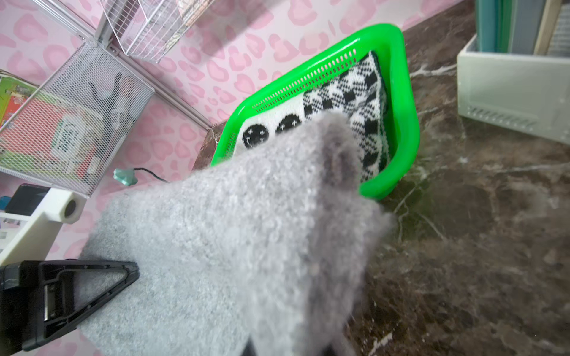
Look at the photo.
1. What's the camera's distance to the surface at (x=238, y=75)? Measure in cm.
~62.0 centimeters.
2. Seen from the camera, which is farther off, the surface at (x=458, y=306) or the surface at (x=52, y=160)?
The surface at (x=52, y=160).
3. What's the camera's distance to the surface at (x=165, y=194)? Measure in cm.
~18.1 centimeters.
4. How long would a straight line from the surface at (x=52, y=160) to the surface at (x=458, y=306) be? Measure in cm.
~78.8 centimeters.
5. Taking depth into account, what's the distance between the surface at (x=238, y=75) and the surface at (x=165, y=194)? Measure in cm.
~53.9 centimeters.
